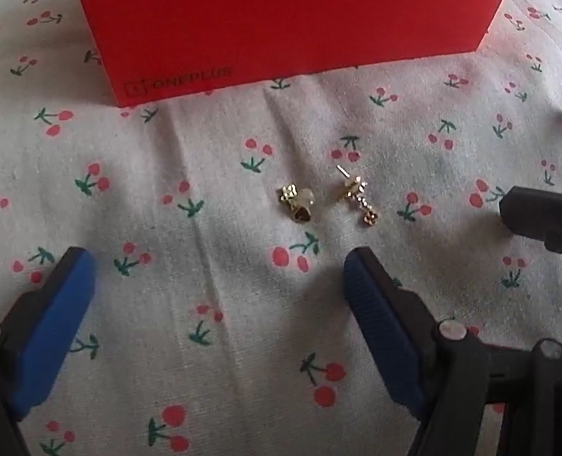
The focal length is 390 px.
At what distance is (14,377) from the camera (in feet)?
0.198

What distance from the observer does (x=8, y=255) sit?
101 millimetres

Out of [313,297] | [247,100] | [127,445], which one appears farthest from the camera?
[247,100]

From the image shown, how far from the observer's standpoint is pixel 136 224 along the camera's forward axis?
11.2 centimetres

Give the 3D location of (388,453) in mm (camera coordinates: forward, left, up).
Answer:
(95, -33, -66)

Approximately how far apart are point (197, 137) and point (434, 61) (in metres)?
0.113

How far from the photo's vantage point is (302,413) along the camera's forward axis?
0.322 ft

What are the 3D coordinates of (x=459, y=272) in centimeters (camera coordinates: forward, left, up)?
(12.0, -6.0, -1.7)

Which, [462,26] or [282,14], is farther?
[462,26]

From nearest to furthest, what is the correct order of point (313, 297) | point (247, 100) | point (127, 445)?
point (127, 445), point (313, 297), point (247, 100)

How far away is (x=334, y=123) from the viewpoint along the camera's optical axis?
13.9cm

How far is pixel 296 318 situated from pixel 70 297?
0.062 metres

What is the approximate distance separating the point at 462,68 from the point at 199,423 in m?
0.173

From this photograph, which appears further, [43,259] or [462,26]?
[462,26]

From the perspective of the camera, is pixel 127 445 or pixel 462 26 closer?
pixel 127 445

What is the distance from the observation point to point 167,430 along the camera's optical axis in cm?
9.3

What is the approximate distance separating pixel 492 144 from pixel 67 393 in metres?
0.173

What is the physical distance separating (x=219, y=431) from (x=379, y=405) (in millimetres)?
44

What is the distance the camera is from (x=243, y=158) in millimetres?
128

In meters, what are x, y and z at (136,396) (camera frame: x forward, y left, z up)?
(0.096, 0.037, -0.049)

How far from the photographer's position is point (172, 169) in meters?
0.121

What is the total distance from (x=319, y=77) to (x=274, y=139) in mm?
37

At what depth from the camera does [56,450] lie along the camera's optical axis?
0.280 feet
